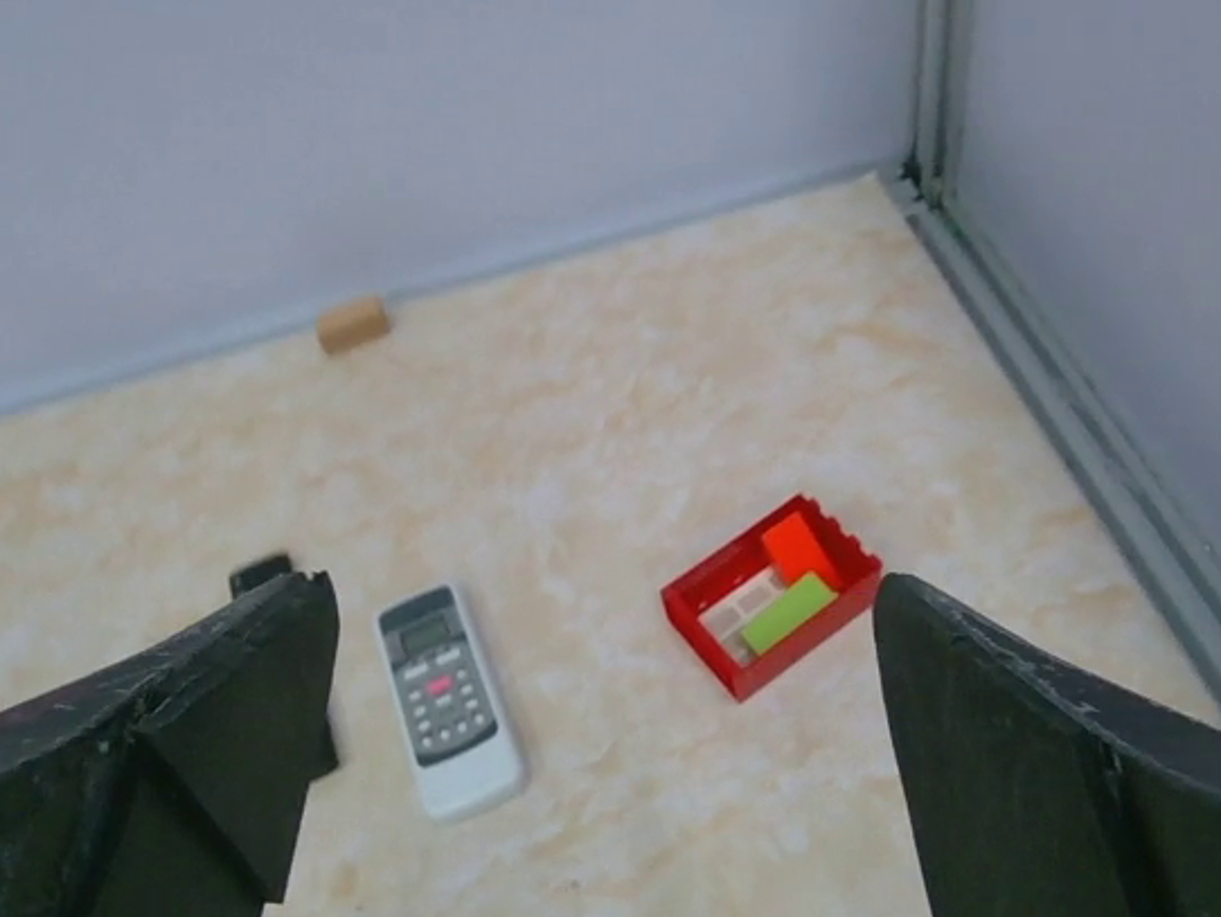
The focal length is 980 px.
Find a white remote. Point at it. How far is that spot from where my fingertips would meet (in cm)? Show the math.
Where the fingertips would meet: pixel (596, 592), depth ≈ 14.9 cm
White remote: pixel (458, 733), depth ≈ 50.0 cm
Forward = object depth - fingertip depth = 50.0 - 14.9 = 35.1 cm
Right of the fingertips ≈ -8.0 cm
Down from the fingertips ≈ 12.1 cm
Straight-line distance = sqrt(forward^2 + right^2 + down^2) = sqrt(35.1^2 + (-8.0)^2 + 12.1^2) = 38.0 cm
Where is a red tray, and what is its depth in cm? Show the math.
Pixel: (690, 595)
Edge pixels: (694, 651), (851, 537)
Apparent span = sqrt((851 - 694)^2 + (651 - 537)^2) = 194 px
Real span ≈ 10.2 cm
Depth = focal length * real span / apparent span = 980 * 10.2 / 194 = 51.5 cm
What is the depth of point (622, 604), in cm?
54.9
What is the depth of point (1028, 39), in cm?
58.7
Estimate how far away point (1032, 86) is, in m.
0.597
